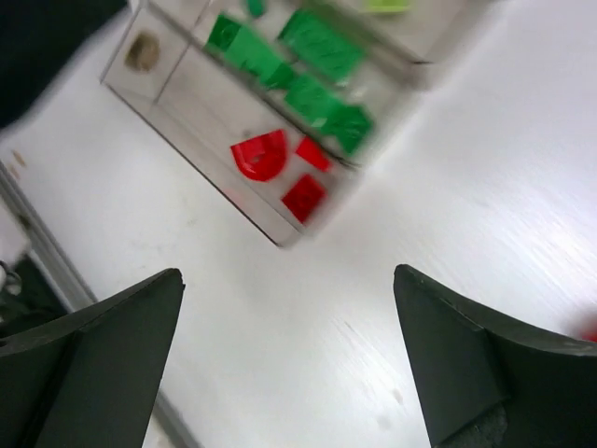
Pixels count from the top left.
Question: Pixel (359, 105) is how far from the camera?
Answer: 0.307 m

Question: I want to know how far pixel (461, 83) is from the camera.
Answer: 0.282 m

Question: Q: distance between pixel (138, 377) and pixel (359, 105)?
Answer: 0.265 m

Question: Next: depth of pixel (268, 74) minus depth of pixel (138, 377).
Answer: 0.179 m

